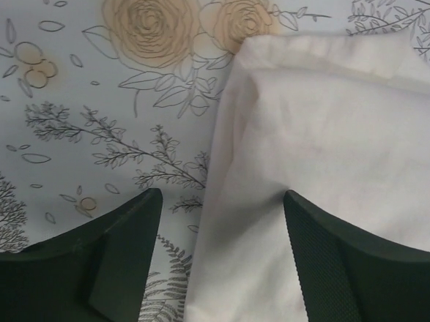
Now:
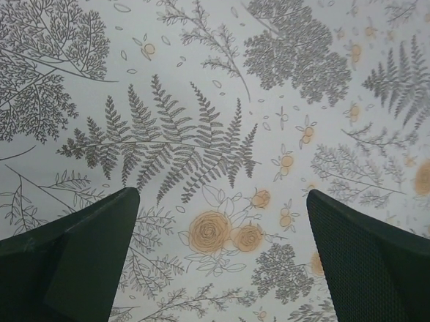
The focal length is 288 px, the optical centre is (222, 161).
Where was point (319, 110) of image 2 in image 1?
hidden
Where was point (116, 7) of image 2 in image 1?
[27, 159]
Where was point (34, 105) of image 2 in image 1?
out of view
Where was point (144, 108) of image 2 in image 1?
hidden
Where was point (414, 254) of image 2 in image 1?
on the gripper
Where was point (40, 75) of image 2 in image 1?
out of view
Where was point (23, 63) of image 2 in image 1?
out of view
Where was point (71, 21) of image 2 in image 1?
out of view
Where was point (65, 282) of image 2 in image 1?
on the gripper
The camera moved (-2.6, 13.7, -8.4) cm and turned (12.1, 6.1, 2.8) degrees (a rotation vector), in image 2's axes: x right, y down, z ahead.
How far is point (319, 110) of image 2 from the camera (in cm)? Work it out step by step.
In image 1: hidden, so can't triangulate
Depth by eye: about 27.9 cm
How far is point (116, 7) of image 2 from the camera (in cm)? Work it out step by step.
In image 1: (27, 159)
Lens distortion: small
Without the rotation = (27, 159) rotated by (-12.1, -6.1, -2.8) degrees = (-26, 235)
Parallax in y = 235 - 7 = 228 px
Pixels from centre = 235 - 161 = 74 px
Depth = (focal length * move down - pixels from centre * move ahead) / parallax = (288 * 13.7 - 74 * (-8.4)) / 228 = (3945.6 - (-621.6)) / 228 = 4567.2 / 228 = 20.0 cm
